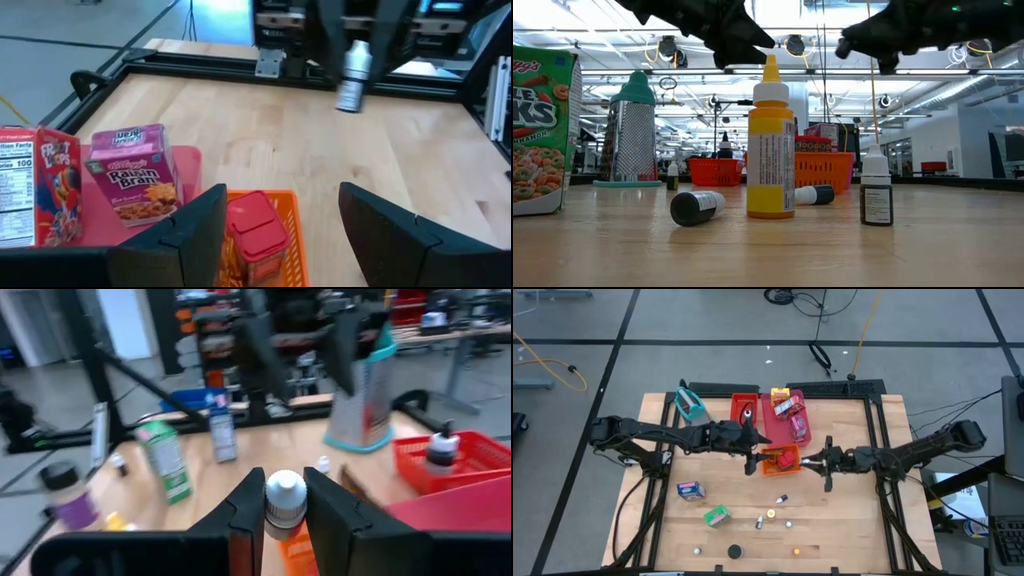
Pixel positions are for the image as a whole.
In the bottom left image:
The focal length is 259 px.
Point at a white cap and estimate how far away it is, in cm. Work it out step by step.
Position in the image: (285, 488)
Opposite edges: (285, 470), (285, 528)
Span in the image = 528 − 470 = 58 px
True span ≈ 2.0 cm
Depth = focal length × true span / span in the image = 259 × 2.0 / 58 = 8.9 cm
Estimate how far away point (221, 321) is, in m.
0.23
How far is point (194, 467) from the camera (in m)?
0.52
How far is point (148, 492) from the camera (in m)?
0.46
